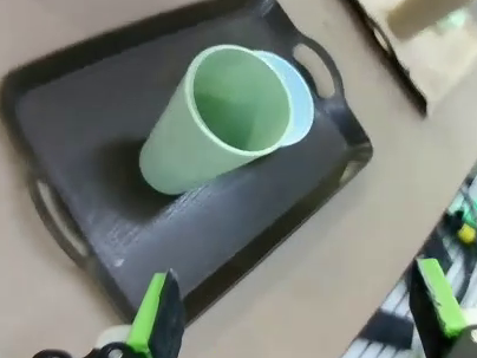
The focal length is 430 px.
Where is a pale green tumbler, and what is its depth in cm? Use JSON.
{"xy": [227, 115], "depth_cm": 38.7}
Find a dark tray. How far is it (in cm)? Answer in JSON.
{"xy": [79, 109], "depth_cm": 40.2}
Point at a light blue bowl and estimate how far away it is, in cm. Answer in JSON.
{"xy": [305, 108], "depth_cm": 48.7}
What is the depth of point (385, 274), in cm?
54.2
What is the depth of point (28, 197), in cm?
34.6
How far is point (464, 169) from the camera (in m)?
0.737
